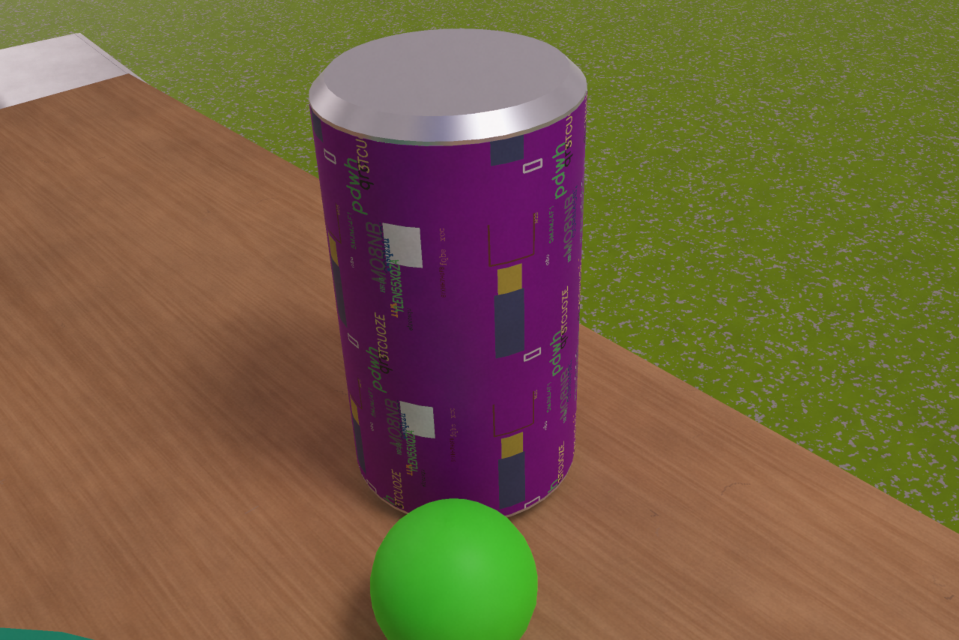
the ball near (453, 575) camera depth: 8.4 inches.
estimated depth of point (591, 216): 84.5 inches.
farther one between point (948, 251) and point (601, 73): Point (601, 73).
nearer the camera, point (545, 183) or point (646, 461): Point (545, 183).
distance from camera to the can near (456, 260): 8.7 inches.
distance from the can near (456, 260) to the ball near (453, 575): 2.8 inches.
point (568, 65) range from camera: 9.0 inches.
